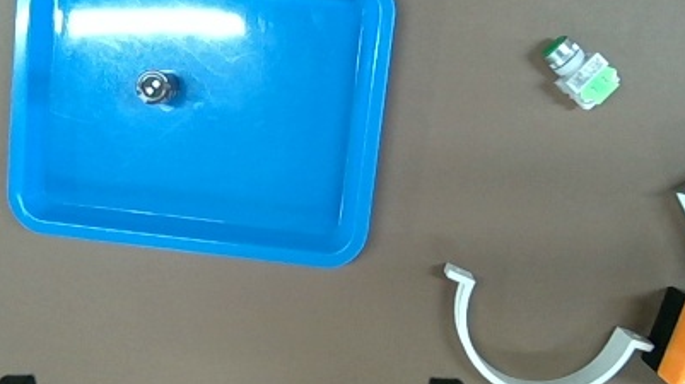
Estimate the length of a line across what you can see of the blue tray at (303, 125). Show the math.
Actual size ≈ 33.3 cm
Edge pixels: (12, 83), (382, 122)
Apparent size = sqrt((382 - 12)^2 + (122 - 83)^2) = 372 px
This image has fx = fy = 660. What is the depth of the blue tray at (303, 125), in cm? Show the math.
Depth = focal length * actual size / apparent size = 660 * 33.3 / 372 = 59.1 cm
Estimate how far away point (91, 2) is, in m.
0.607
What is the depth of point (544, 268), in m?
0.614
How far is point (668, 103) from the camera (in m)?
0.587
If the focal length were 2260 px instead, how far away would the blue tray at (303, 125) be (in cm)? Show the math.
Depth = focal length * actual size / apparent size = 2260 * 33.3 / 372 = 202.3 cm
